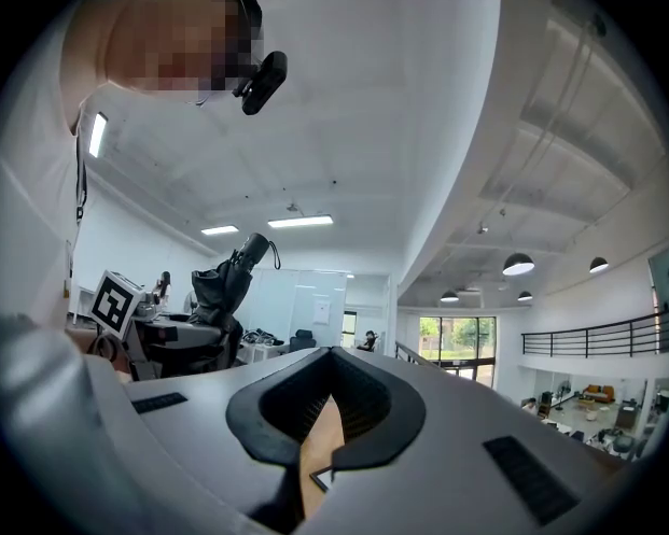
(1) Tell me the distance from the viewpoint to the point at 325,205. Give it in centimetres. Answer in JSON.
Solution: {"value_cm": 336}
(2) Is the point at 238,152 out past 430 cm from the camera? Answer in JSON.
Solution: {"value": false}
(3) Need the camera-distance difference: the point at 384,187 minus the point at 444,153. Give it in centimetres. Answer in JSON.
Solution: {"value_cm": 180}
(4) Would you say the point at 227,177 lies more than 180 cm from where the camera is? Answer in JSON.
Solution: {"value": true}
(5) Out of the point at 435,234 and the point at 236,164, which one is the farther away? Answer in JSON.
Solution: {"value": "point at 236,164"}
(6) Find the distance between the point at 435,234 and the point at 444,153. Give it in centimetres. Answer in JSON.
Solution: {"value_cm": 69}
